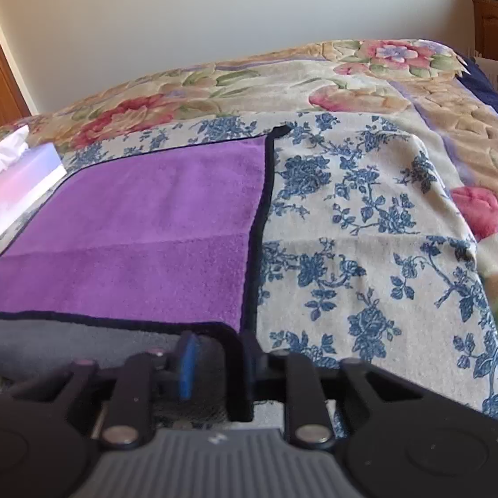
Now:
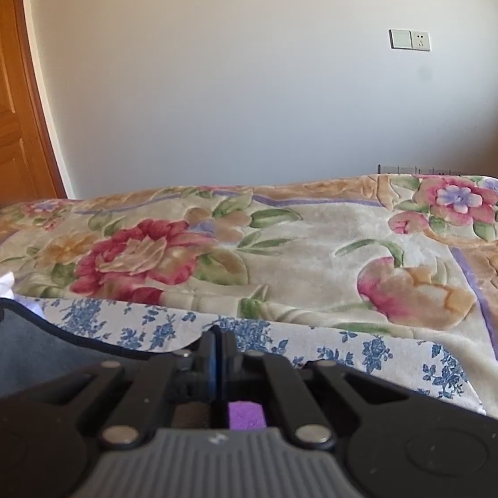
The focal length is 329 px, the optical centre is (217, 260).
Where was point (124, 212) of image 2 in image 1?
[104, 102]
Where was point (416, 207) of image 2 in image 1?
[358, 59]
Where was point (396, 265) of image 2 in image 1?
[340, 88]
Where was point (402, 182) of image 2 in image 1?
[344, 45]
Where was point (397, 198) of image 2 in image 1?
[340, 55]
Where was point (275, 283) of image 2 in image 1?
[242, 107]
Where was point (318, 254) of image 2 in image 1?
[275, 89]
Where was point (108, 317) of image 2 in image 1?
[110, 148]
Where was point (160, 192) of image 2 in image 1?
[133, 81]
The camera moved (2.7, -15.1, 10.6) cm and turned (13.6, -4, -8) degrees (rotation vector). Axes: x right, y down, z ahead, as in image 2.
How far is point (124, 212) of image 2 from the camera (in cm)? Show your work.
Same point in image 1: (104, 102)
Lens distortion: too large to triangulate
Depth by eye ≈ 77.5 cm
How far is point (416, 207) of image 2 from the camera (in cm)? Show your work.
Same point in image 1: (358, 59)
Lens distortion: too large to triangulate
Depth by eye ≈ 54.2 cm
